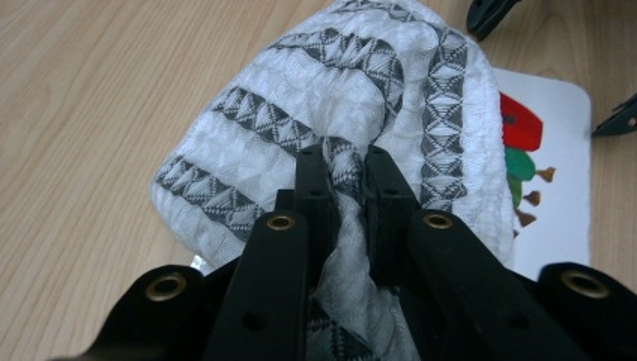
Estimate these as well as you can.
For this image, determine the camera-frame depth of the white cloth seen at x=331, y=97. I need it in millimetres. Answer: 119 mm.
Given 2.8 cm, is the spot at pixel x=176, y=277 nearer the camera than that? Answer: No.
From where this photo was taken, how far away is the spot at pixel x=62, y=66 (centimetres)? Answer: 17.0 cm.
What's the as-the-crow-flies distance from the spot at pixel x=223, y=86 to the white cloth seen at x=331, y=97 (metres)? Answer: 0.067 m.
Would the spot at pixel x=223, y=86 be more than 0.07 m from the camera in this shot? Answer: Yes.
